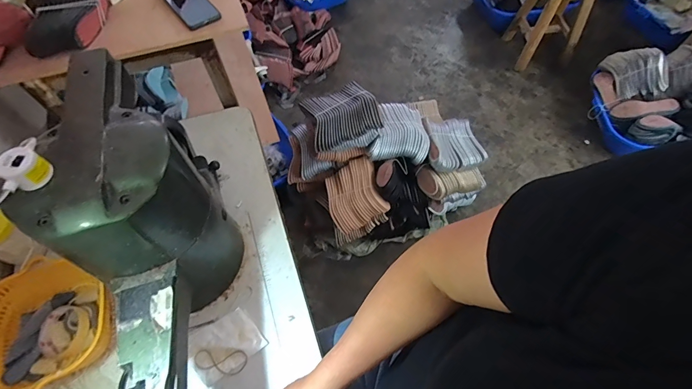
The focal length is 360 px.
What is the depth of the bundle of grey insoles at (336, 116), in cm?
124.3
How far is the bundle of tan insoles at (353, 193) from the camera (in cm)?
137.1
